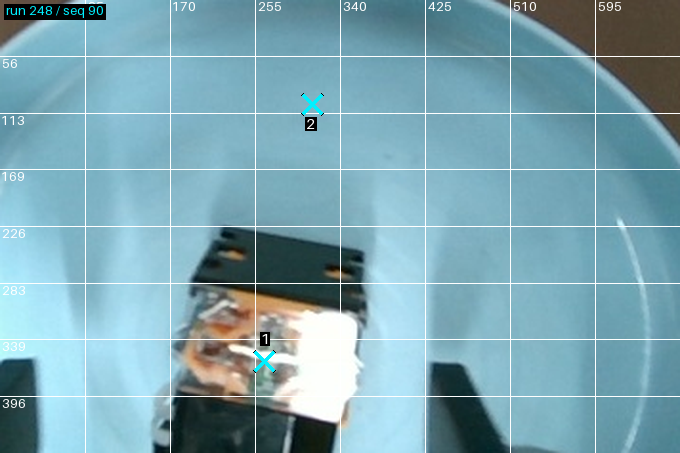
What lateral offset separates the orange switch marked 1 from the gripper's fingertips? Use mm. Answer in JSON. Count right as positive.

{"right_mm": 8}

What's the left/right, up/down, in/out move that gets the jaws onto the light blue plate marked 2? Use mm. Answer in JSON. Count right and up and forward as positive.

{"right_mm": 17, "up_mm": 69, "forward_mm": -11}

